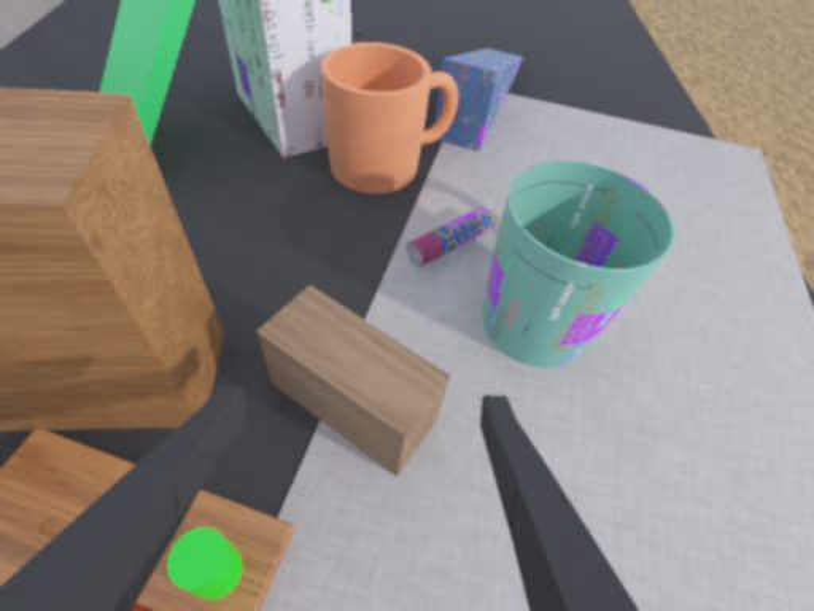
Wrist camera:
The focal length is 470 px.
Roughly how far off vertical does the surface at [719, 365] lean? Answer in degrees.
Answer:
Approx. 90 degrees
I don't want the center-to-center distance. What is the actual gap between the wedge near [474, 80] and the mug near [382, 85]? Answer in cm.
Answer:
Approx. 1.2 cm
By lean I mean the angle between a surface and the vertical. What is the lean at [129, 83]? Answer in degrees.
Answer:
Approx. 32 degrees
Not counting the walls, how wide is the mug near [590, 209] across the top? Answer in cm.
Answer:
Approx. 7.6 cm
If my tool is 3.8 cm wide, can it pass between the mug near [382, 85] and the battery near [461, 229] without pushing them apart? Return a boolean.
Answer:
True
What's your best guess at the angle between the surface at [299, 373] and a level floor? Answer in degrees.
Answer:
Approx. 89 degrees
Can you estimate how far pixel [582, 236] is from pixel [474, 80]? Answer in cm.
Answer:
Approx. 16.4 cm
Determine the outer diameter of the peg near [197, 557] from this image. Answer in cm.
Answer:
Approx. 2.0 cm
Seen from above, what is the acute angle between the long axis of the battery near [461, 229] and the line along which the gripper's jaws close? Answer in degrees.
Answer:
Approx. 39 degrees
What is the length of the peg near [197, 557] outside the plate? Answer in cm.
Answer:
Approx. 2.9 cm
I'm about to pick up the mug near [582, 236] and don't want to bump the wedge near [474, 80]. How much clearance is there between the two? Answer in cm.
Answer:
Approx. 11.5 cm
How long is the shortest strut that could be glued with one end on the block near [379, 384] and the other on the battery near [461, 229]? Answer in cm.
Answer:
Approx. 8.4 cm
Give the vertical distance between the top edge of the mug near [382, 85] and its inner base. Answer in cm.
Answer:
Approx. 7.5 cm
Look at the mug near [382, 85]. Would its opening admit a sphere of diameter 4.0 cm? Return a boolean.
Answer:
True
